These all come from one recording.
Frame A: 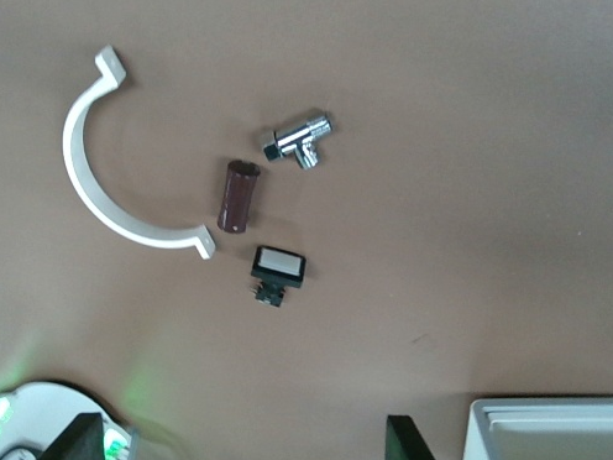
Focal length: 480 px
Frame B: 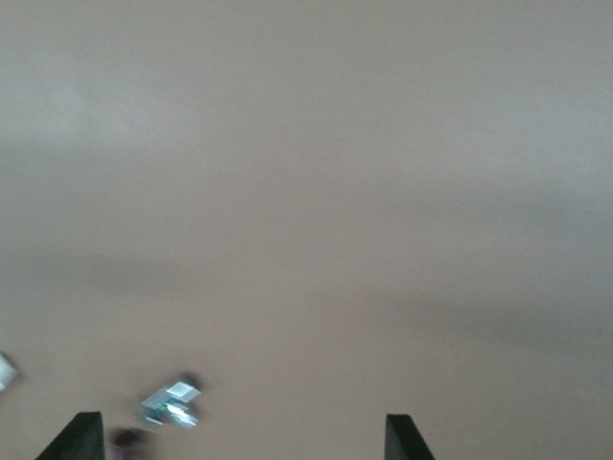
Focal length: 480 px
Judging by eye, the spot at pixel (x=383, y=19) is 367 mm from the camera.
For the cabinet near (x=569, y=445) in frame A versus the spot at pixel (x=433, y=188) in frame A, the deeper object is the cabinet near (x=569, y=445) in frame A.
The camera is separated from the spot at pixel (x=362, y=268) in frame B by 396 mm.
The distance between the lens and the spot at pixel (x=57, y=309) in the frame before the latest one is 537 mm.
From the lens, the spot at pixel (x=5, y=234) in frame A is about 487 mm away.
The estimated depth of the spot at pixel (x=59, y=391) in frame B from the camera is 417 mm.
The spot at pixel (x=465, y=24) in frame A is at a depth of 364 mm.
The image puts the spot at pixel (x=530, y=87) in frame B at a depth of 374 mm.
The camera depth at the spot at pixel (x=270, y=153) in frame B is 383 mm.
